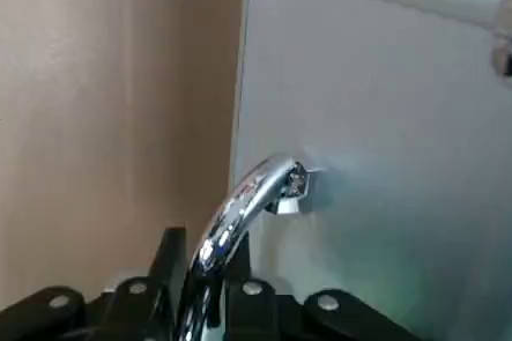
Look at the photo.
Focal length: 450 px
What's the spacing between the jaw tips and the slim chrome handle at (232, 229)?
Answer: 0.8 inches
